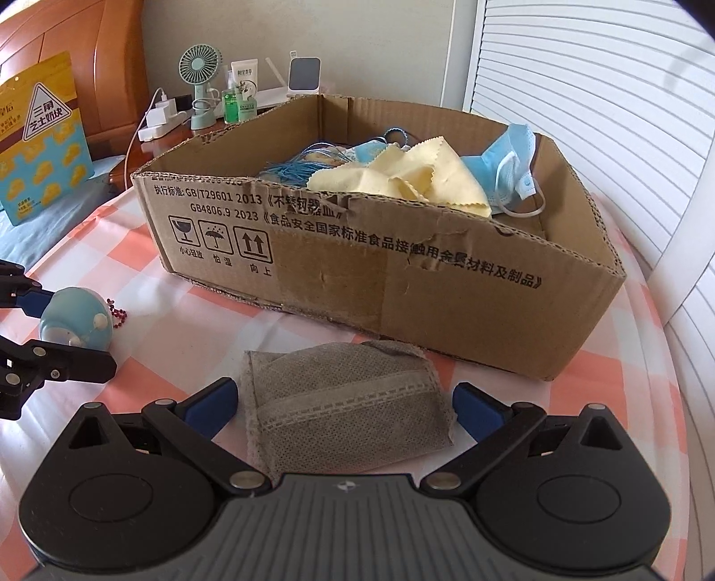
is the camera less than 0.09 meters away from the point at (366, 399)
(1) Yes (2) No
2
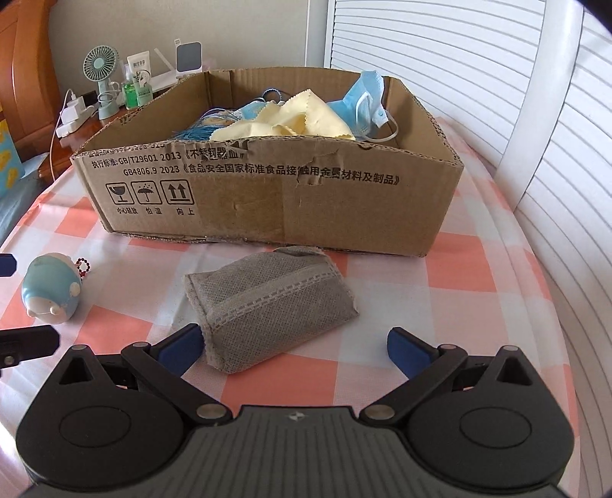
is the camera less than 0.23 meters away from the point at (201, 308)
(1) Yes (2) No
1
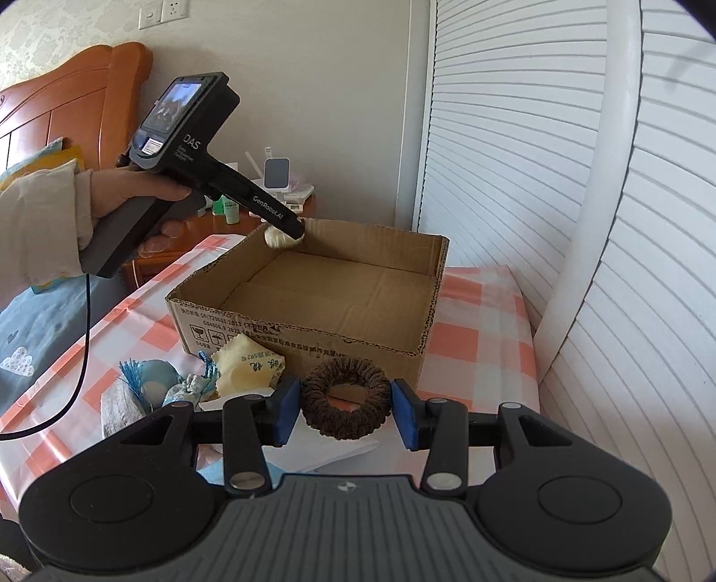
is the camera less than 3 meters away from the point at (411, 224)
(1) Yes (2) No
1
